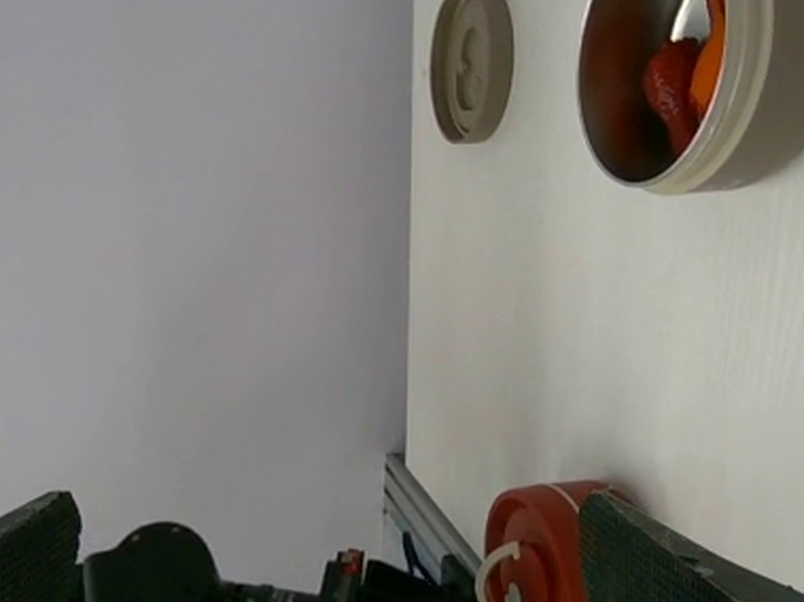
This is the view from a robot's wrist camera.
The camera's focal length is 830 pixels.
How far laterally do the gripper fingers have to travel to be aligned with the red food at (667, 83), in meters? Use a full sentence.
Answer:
The left/right displacement of the red food at (667, 83) relative to the tool tip is 0.154 meters to the right.
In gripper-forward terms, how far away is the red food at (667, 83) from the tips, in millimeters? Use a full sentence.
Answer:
The forward offset of the red food at (667, 83) from the gripper's fingertips along the gripper's axis is 272 millimeters.
